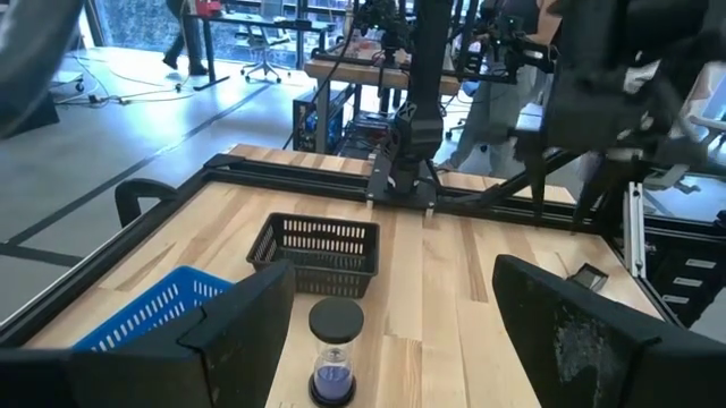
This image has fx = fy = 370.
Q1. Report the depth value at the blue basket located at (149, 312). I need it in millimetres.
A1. 368mm

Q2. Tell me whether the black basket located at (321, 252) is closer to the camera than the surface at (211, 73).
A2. Yes

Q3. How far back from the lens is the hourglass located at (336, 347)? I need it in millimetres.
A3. 317mm

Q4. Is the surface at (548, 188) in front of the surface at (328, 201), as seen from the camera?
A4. No

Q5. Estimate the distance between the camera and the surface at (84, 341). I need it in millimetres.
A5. 312mm

